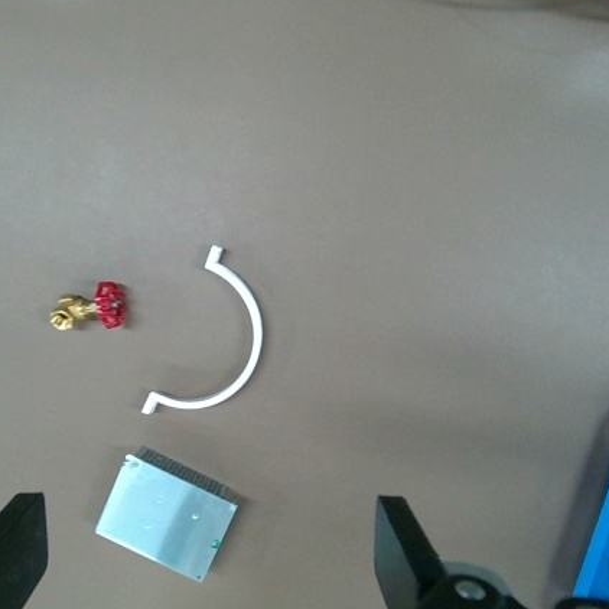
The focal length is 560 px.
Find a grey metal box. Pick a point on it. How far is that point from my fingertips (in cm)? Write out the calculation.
Where the fingertips would meet: at (210, 526), depth ≈ 16.4 cm
Grey metal box: at (168, 514), depth ≈ 60.2 cm
Ahead = object depth - fingertip depth = 60.2 - 16.4 = 43.8 cm
Right of the fingertips ≈ -7.3 cm
Down from the fingertips ≈ 15.3 cm
Straight-line distance = √(ahead² + right² + down²) = √(43.8² + (-7.3)² + 15.3²) = 47.0 cm
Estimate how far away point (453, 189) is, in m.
0.585
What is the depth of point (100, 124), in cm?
61.4
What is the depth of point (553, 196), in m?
0.576
